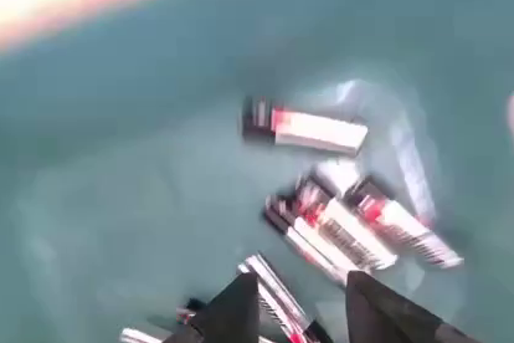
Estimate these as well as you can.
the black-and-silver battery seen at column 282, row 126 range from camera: 16.5 centimeters
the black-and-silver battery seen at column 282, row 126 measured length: 5.1 centimeters
